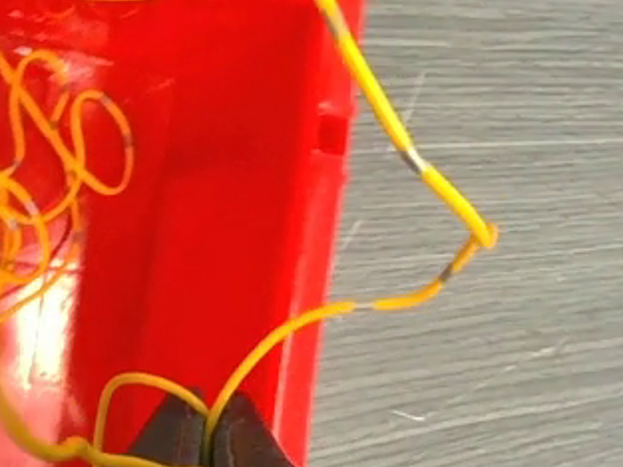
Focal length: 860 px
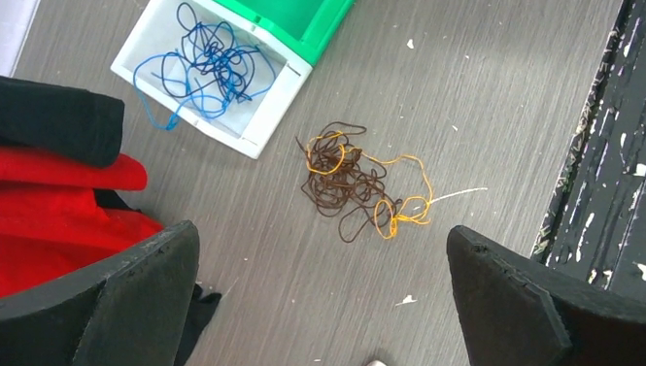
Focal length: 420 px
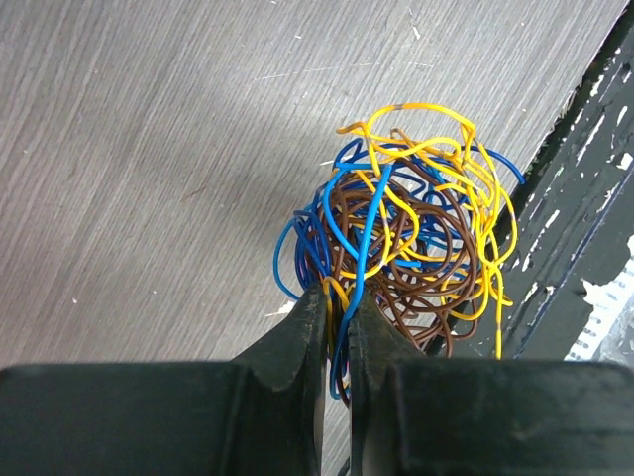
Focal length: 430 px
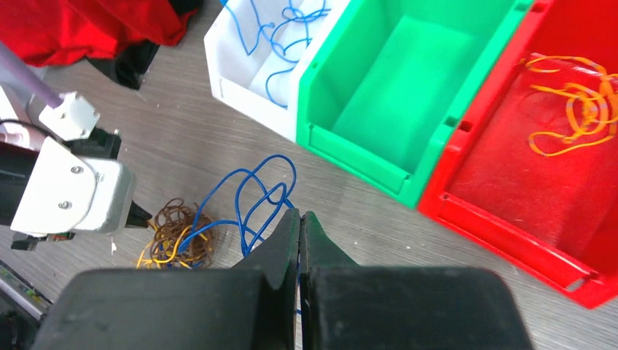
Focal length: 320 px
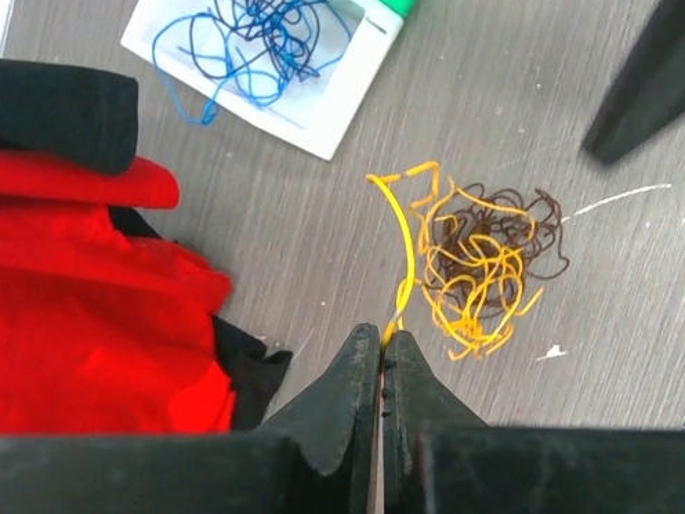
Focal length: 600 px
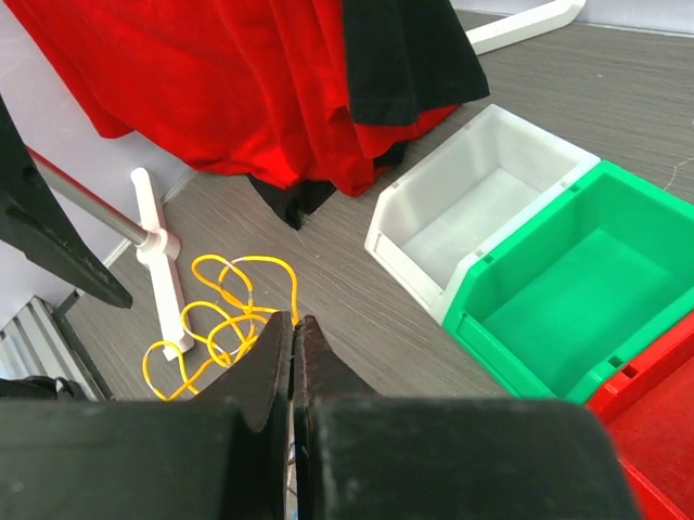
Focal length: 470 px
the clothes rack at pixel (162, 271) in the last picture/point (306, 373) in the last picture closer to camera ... point (306, 373) in the last picture
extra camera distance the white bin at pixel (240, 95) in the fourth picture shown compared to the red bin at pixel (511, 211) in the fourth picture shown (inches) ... 3
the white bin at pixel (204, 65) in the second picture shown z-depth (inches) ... 19
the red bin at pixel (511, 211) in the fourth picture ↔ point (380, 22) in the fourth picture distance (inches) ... 8
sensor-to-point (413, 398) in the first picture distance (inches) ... 11
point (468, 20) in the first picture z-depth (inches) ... 11
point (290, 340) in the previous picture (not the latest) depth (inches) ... 20
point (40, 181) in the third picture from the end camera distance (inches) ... 7
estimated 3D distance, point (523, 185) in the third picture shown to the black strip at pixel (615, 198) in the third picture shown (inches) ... 3
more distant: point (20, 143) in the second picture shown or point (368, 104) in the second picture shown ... point (368, 104) in the second picture shown
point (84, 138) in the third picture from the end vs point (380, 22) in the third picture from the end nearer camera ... point (84, 138) in the third picture from the end
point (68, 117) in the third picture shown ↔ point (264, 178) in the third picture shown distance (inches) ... 4
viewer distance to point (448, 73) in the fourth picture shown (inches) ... 11
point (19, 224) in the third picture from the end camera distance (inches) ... 7
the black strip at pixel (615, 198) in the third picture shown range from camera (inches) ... 12
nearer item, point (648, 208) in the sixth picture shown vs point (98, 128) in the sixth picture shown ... point (648, 208) in the sixth picture shown
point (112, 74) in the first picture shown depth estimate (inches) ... 9
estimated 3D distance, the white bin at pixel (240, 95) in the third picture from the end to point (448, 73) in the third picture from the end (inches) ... 8
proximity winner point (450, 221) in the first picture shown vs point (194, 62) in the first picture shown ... point (194, 62) in the first picture shown
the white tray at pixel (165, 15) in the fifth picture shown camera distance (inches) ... 19
